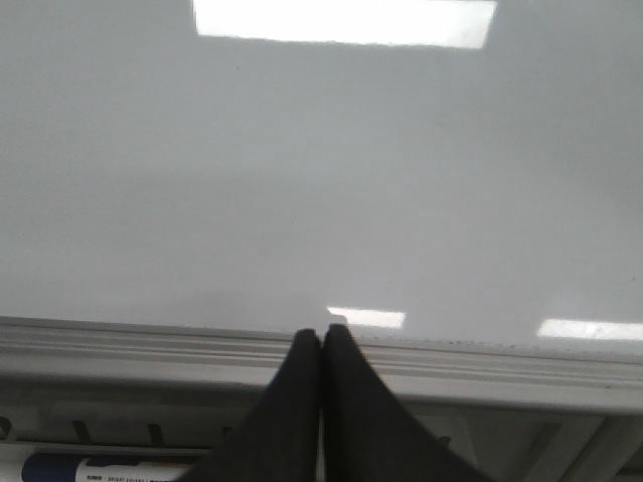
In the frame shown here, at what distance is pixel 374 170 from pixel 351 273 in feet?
0.14

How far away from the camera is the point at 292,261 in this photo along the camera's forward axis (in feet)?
0.64

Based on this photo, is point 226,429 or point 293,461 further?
point 226,429

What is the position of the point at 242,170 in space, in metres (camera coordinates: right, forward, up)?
(-0.030, 0.184, 0.026)

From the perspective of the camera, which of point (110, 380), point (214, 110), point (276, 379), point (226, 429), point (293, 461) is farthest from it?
point (226, 429)

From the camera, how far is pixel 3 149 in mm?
178

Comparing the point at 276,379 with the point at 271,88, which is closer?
the point at 276,379

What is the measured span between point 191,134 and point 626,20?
0.18 metres

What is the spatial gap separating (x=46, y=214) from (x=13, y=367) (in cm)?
6.0

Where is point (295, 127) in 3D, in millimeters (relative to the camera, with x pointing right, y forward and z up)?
(-10, 183, 43)

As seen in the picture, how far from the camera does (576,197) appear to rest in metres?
0.20

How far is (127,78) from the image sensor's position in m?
0.18

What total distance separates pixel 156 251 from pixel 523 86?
156 mm

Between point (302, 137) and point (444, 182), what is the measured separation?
5.7 cm

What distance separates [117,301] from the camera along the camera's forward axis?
19.5 cm

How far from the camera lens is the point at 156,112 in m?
0.18

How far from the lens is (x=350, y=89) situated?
0.18 meters

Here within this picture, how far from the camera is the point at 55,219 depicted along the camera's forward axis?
0.19 meters

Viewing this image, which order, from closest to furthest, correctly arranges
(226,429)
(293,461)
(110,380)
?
(293,461) < (110,380) < (226,429)

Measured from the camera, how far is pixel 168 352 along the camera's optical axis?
17.0cm

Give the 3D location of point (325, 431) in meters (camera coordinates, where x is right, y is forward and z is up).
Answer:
(0.001, 0.097, -0.037)

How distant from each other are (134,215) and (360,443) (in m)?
0.14

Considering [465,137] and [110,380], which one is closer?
[110,380]
